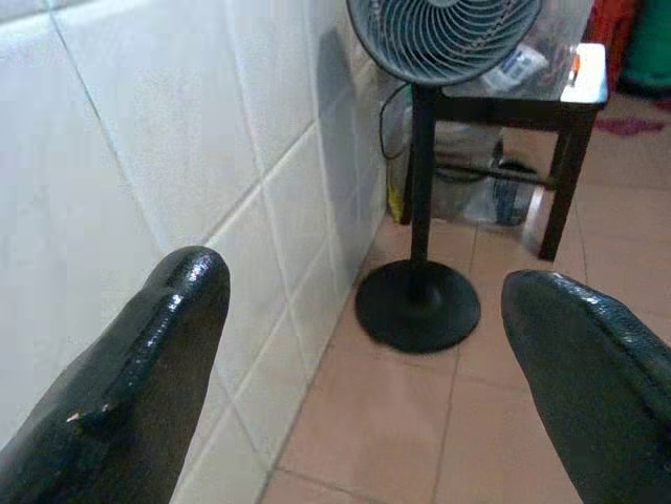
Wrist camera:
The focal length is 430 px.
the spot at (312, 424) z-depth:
0.796 meters
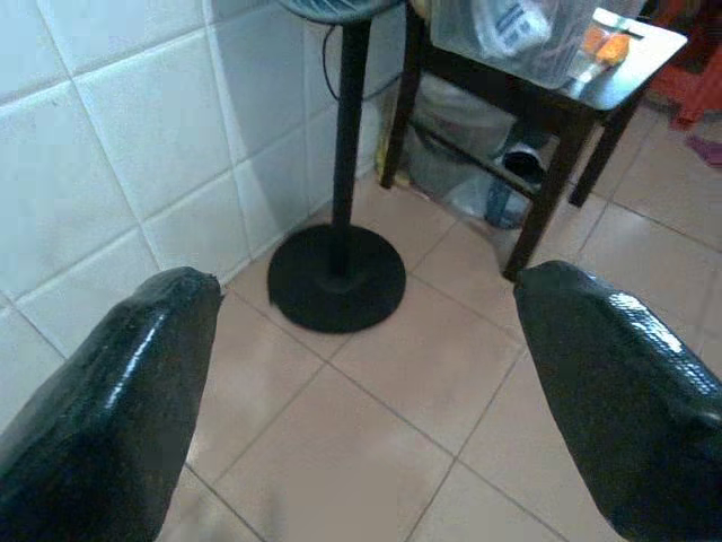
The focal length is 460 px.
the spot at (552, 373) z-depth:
0.088 meters
